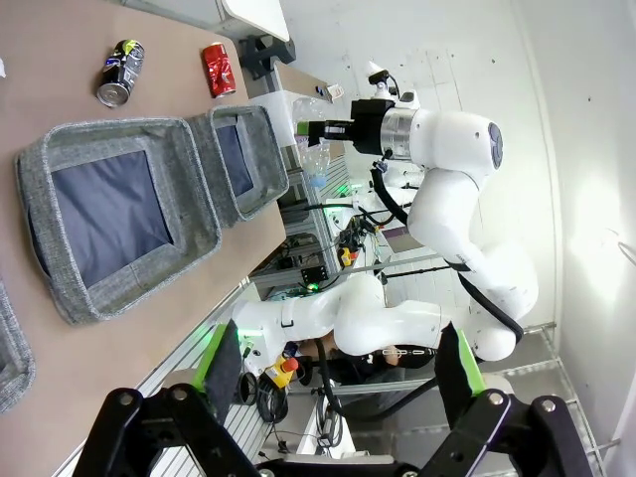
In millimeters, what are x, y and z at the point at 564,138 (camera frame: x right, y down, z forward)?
(2014, -861, 2424)

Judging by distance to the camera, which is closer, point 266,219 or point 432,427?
point 266,219

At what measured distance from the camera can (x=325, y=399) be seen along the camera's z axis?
1173 millimetres

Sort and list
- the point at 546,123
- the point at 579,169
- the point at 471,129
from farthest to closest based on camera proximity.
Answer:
1. the point at 546,123
2. the point at 579,169
3. the point at 471,129

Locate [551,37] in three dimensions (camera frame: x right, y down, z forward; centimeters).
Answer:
(179.7, -160.7, 208.2)

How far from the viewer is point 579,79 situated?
1899mm

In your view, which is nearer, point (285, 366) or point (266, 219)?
point (266, 219)

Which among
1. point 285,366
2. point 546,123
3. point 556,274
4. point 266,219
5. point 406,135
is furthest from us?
point 556,274

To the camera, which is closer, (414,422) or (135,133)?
(135,133)

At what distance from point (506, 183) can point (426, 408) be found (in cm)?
218.7

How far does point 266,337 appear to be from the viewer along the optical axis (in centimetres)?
90.8

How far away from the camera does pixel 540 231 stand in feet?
9.979

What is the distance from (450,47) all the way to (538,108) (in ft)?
3.150

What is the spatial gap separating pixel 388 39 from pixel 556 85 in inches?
59.34

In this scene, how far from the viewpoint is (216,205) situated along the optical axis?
0.641m

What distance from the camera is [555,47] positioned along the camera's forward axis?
6.827ft

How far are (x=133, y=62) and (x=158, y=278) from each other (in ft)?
1.127

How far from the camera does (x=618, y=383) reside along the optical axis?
188.0cm

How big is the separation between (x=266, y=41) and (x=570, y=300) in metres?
3.547

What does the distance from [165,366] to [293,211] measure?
138.5 centimetres

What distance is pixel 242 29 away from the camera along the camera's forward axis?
1.178 m

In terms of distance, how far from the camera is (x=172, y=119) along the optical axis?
1.611 ft

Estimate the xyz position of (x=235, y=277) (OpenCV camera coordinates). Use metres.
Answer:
(-0.182, 0.074, 0.747)
